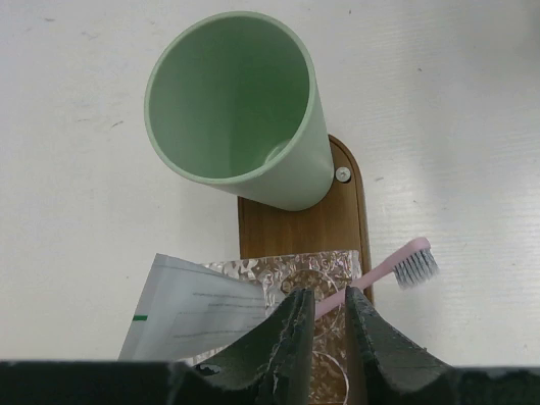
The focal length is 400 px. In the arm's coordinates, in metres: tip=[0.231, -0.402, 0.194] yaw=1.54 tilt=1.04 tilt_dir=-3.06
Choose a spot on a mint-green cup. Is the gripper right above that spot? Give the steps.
Mint-green cup: pixel (235, 119)
Going straight down, the gripper lands at: (372, 305)
Error right in the image ≈ -0.079 m
Error up in the image ≈ 0.118 m
Image right, in the arm's axes = (cos(yaw), sin(yaw)) = (cos(1.54), sin(1.54)) = (0.031, 1.000)
Image up, in the arm's axes = (-sin(yaw), cos(yaw)) = (-1.000, 0.031)
Move = error right * image right + error up * image up = -0.079 * (0.031, 1.000) + 0.118 * (-1.000, 0.031) = (-0.120, -0.075) m
New position = tip + move = (0.231, -0.402) + (-0.120, -0.075) = (0.111, -0.477) m
Length of the move = sqrt((-0.120)^2 + (-0.075)^2) = 0.142 m
Lined up (within 0.02 m)? 0.142 >= 0.02, so no
